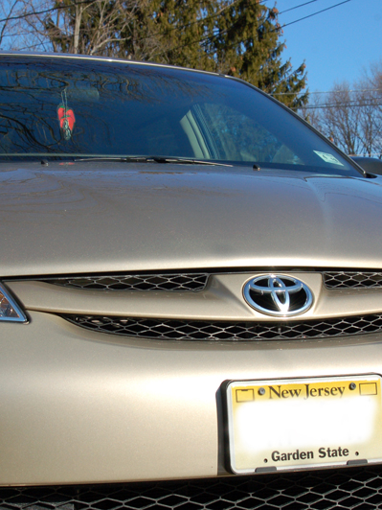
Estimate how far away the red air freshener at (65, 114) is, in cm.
224.4
